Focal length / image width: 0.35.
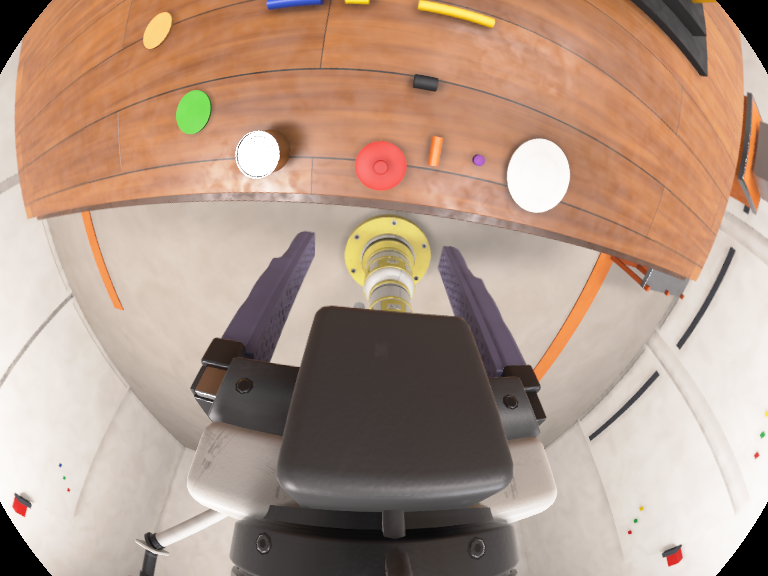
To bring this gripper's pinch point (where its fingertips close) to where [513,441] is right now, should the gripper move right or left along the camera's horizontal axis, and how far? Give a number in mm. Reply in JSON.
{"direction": "right", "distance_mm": 34}

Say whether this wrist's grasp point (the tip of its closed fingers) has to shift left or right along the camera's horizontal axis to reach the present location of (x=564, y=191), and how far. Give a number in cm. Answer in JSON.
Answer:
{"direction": "right", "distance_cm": 32.1}

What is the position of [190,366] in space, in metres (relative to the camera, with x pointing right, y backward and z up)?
(-1.766, -1.896, -0.716)

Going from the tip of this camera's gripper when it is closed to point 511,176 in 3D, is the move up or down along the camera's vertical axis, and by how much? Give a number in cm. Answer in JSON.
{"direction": "up", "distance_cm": 15.3}

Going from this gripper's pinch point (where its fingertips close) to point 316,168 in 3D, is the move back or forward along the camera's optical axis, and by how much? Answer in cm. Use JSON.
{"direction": "forward", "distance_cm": 19.9}

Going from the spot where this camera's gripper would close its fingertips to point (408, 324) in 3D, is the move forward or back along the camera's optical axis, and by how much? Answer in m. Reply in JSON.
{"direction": "back", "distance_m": 0.118}

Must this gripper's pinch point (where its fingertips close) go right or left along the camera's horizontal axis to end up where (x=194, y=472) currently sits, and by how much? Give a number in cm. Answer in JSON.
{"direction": "left", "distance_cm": 3.4}

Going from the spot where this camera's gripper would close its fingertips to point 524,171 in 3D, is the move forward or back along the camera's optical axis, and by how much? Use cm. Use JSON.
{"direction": "forward", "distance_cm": 19.2}

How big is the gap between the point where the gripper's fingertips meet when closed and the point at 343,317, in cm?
12.3

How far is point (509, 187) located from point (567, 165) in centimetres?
12.4

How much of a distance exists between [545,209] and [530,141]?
0.406 feet

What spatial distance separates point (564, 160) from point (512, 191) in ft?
0.388

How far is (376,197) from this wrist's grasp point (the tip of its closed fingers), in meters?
0.256

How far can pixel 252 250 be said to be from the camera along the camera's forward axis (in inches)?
50.71

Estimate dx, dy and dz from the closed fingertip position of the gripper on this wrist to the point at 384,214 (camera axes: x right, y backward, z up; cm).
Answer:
(0.6, -102.9, 31.6)

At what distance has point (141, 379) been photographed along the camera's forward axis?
216.4 centimetres

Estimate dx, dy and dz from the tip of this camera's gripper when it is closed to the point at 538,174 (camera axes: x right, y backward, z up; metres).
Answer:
(0.259, -0.193, 0.164)

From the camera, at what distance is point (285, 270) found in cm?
11.7

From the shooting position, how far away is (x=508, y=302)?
150.0cm

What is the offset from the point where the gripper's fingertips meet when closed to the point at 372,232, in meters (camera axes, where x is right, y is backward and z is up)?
(-0.049, -1.035, 0.231)
